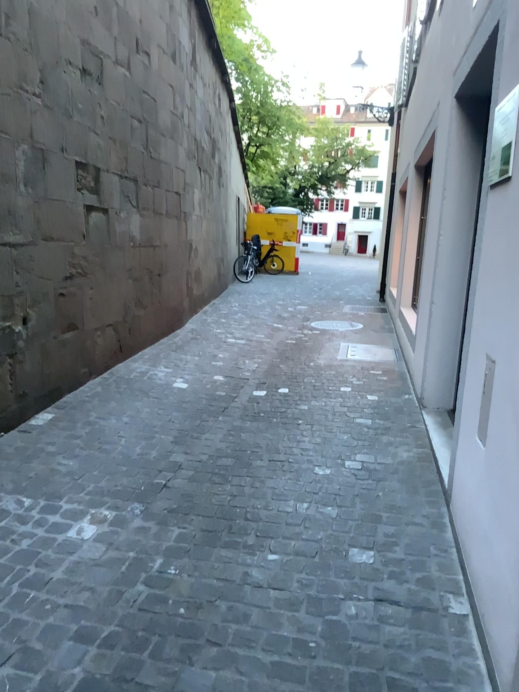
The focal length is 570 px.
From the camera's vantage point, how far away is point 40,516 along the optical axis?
8.25 ft

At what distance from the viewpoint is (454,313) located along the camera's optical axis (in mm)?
3656

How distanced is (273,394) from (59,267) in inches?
70.1

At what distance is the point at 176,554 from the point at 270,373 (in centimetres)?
275

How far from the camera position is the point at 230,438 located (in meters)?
3.48

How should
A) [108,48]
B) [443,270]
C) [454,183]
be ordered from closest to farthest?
[454,183], [443,270], [108,48]

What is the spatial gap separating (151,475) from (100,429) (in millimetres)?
721

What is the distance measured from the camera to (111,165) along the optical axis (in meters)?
4.74

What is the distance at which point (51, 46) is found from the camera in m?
3.73

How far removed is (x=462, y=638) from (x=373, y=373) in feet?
10.6

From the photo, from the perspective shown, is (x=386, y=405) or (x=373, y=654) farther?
(x=386, y=405)

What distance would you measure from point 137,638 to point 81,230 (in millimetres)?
3122

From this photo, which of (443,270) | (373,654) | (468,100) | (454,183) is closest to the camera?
(373,654)

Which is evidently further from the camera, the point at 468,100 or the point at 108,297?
the point at 108,297

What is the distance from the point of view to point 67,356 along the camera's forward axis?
409 centimetres

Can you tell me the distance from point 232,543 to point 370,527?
1.97ft

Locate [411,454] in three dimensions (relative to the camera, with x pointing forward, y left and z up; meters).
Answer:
(3.25, -0.86, -0.66)

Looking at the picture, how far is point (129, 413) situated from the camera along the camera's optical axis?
3.81 meters

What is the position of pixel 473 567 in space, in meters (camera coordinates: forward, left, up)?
(1.89, -0.71, -0.76)

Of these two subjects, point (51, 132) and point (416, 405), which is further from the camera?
point (416, 405)

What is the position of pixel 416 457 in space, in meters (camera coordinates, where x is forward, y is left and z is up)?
(3.21, -0.88, -0.66)

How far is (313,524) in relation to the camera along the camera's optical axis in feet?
8.20

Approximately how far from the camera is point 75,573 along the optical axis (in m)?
2.14
